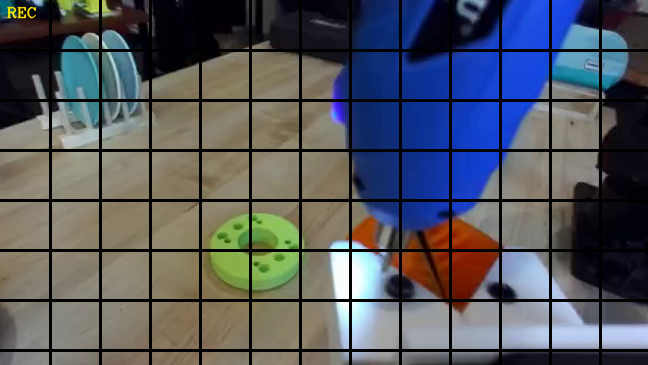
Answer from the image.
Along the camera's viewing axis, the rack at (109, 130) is 0.523 meters out.
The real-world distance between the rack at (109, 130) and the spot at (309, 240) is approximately 0.328 meters.
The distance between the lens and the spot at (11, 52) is 1.316 meters.
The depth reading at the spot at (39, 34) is 1.190 meters.
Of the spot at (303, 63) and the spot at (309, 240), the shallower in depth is the spot at (309, 240).
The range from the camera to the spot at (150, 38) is 2.491 meters.
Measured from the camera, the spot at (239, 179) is 0.479 meters away.
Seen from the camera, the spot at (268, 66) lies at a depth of 0.816 meters.
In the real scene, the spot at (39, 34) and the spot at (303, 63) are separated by 0.921 meters, point to point.
